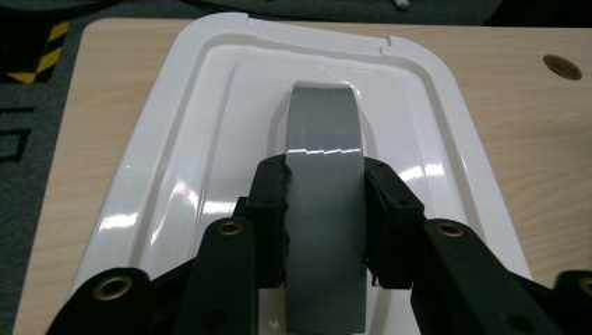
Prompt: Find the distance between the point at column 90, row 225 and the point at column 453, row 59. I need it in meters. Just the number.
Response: 0.39

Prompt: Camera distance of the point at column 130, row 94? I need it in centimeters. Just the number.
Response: 25

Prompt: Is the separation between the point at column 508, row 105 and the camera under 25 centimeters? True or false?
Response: False.

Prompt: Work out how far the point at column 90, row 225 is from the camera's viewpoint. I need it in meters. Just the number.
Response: 0.19

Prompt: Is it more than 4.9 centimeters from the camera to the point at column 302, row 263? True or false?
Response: True.

